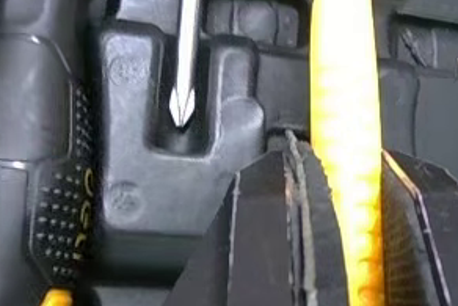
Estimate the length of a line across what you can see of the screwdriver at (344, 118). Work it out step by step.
Real size: about 1.1 cm
Opposite edges: (312, 120), (379, 117)
Apparent size = sqrt((379 - 312)^2 + (120 - 117)^2) = 67 px
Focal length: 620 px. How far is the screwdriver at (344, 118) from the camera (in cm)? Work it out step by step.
Distance = focal length * real size / apparent size = 620 * 1.1 / 67 = 10.2 cm
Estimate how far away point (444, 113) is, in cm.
15.4
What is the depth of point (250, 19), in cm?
14.6
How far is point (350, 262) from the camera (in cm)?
8.7
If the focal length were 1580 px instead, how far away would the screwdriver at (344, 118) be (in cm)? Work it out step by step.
Distance = focal length * real size / apparent size = 1580 * 1.1 / 67 = 25.9 cm
